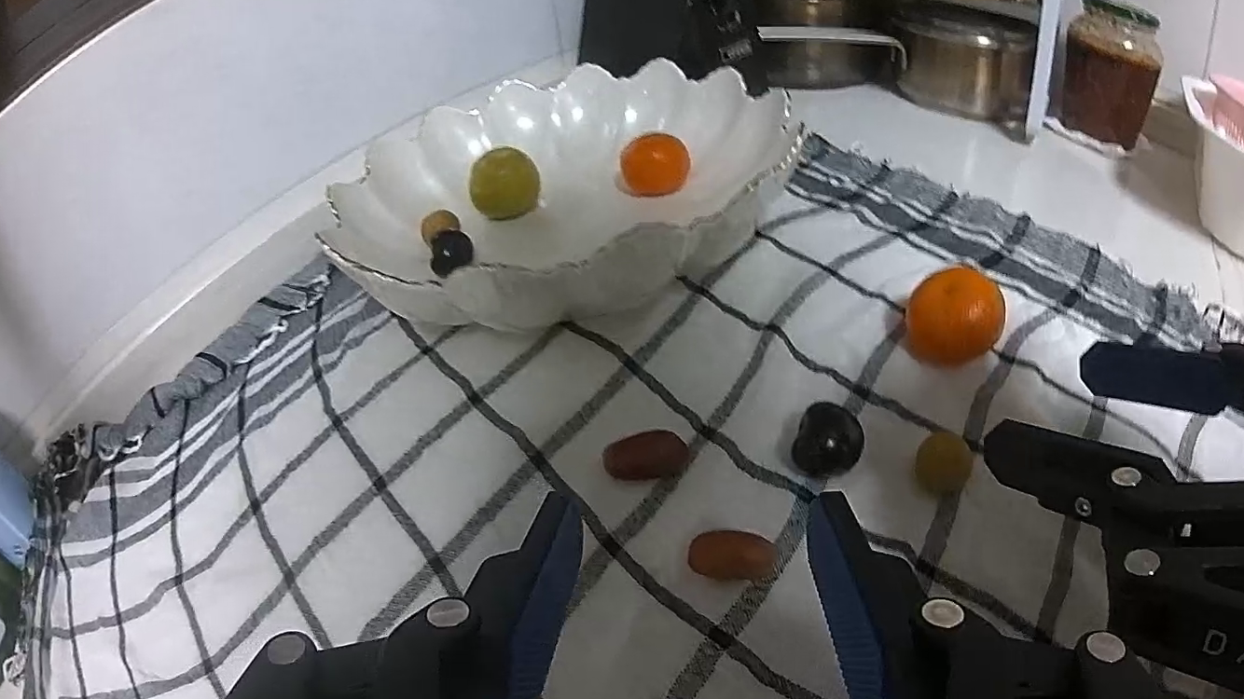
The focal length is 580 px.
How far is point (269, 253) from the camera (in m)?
0.328
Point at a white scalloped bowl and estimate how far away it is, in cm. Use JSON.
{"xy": [701, 248], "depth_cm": 25.5}
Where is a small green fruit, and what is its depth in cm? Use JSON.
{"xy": [944, 462], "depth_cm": 19.2}
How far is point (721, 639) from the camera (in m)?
0.168
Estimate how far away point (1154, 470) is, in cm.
9.0
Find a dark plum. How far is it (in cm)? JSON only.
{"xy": [827, 439], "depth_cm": 20.0}
